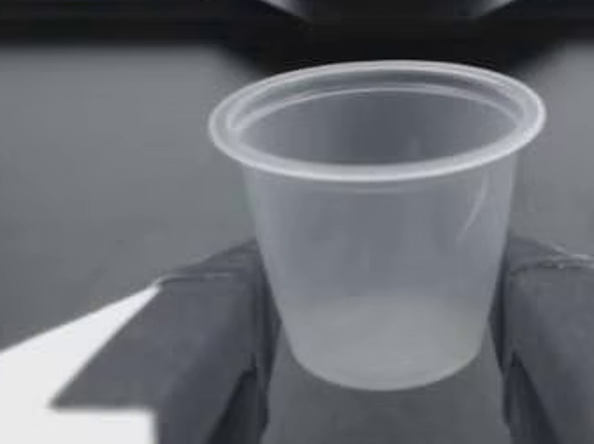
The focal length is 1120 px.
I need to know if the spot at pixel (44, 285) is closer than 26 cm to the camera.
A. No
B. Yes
A
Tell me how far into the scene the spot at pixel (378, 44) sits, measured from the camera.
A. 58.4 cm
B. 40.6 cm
A
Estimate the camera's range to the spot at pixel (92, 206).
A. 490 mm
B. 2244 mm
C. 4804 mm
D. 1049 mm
A
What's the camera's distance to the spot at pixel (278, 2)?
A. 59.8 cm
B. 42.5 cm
A
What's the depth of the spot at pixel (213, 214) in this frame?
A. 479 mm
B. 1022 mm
A
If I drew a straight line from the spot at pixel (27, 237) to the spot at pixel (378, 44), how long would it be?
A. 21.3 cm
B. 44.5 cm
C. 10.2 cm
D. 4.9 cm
A
